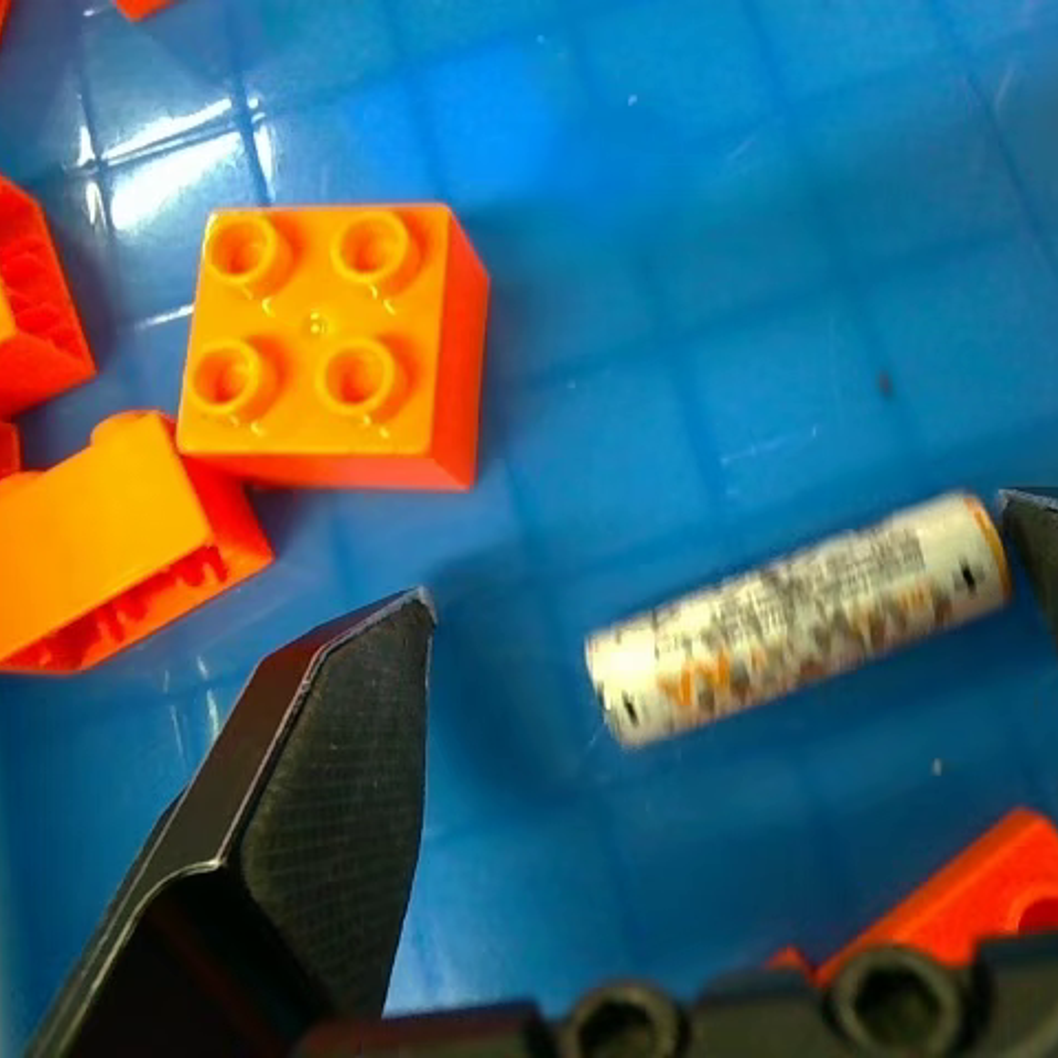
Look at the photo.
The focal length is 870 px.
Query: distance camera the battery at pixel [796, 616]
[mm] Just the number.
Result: 95
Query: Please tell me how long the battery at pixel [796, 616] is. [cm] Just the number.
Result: 4.8
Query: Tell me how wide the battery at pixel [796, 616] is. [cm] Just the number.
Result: 1.4
